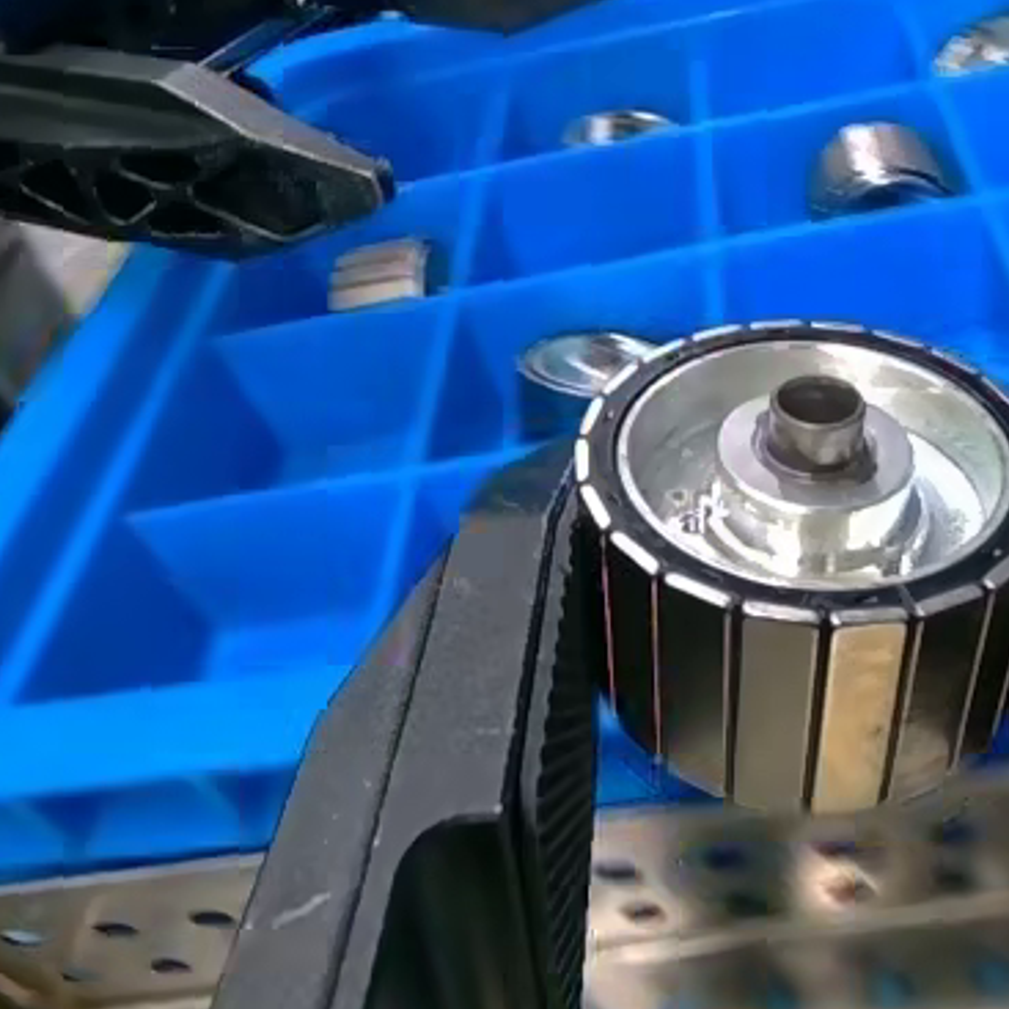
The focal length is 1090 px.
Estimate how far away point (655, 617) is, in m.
0.077
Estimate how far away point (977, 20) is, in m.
0.280
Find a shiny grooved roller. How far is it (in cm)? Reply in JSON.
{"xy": [823, 507], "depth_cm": 7.5}
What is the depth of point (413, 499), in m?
0.181
